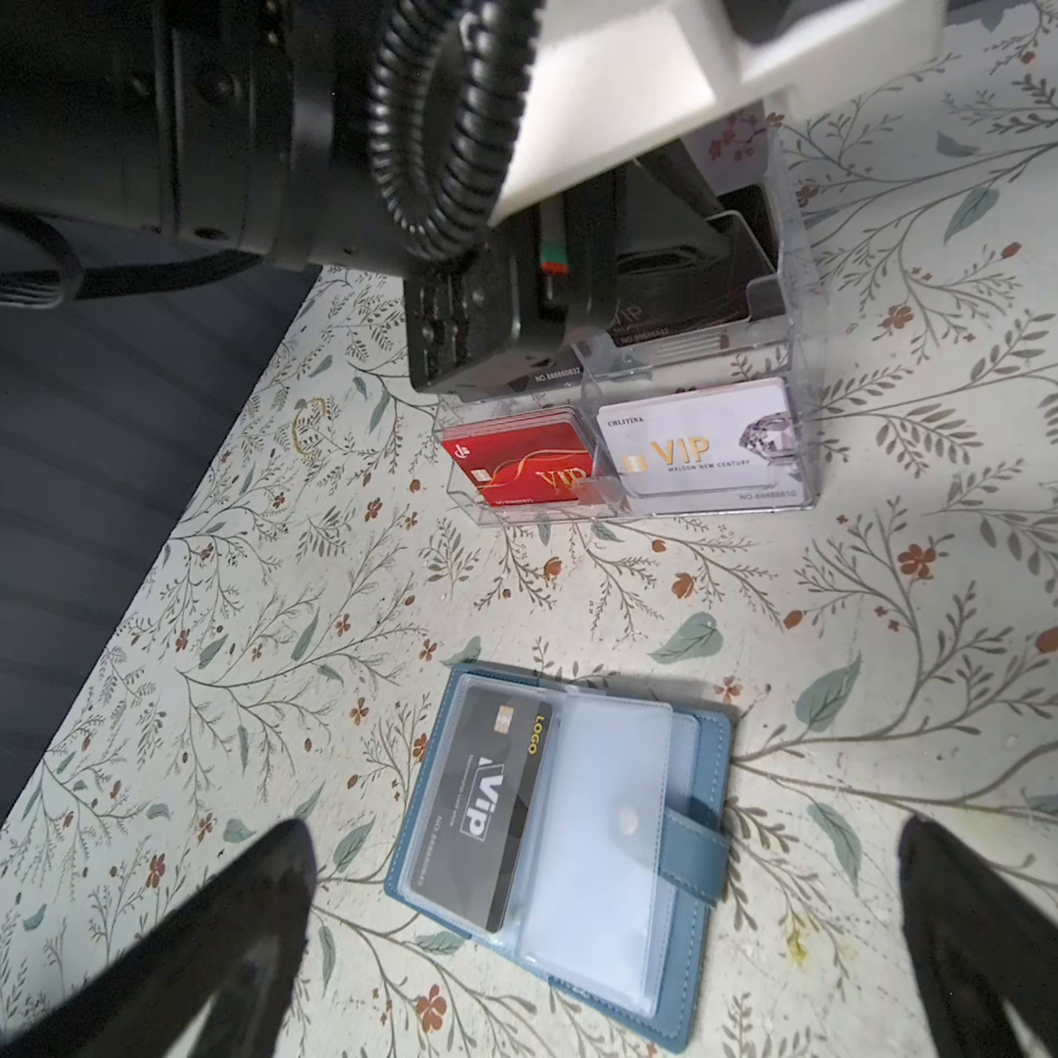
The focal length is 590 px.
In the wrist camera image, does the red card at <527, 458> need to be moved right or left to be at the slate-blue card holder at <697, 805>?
right
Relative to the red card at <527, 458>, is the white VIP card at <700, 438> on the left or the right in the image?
right
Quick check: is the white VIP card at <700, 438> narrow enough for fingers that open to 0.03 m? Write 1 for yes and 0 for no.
0
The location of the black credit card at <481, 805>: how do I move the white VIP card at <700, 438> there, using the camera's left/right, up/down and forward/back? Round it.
0.10 m to the left, then 0.15 m down, then 0.01 m forward
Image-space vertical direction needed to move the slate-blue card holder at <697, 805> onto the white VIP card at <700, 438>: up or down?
up
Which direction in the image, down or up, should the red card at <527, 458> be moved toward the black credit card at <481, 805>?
down
